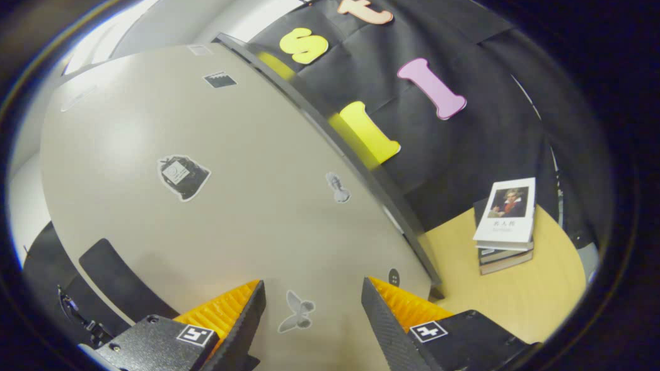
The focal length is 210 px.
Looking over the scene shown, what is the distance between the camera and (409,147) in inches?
29.62

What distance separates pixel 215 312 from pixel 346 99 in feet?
2.779

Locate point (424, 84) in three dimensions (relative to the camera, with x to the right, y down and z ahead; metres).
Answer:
(0.377, -0.452, 0.645)

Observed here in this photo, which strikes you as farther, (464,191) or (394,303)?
(464,191)

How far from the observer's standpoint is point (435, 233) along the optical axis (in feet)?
2.375

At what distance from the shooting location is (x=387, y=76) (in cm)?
68.0

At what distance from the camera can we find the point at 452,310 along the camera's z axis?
367 millimetres

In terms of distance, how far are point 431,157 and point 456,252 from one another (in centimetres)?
41.5

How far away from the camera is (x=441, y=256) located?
59.0 cm

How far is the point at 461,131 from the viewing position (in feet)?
2.171

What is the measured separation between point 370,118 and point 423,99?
9.42 inches

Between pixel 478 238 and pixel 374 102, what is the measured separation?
642 mm

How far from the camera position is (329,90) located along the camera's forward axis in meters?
0.771

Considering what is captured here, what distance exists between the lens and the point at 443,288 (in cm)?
46.4

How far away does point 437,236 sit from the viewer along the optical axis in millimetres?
700

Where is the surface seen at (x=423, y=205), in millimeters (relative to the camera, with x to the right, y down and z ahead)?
(399, 85, 797)

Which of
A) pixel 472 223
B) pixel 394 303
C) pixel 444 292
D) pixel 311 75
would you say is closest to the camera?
pixel 394 303

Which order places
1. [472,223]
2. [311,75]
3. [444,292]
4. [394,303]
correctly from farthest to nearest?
[311,75] > [472,223] > [444,292] > [394,303]

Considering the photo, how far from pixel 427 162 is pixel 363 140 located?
274 millimetres

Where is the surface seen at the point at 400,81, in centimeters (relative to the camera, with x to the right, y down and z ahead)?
(28.6, -46.6, 67.2)

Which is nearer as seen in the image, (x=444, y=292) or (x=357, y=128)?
(x=444, y=292)

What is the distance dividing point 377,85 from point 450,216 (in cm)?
68.1

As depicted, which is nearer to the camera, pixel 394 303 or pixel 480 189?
pixel 394 303
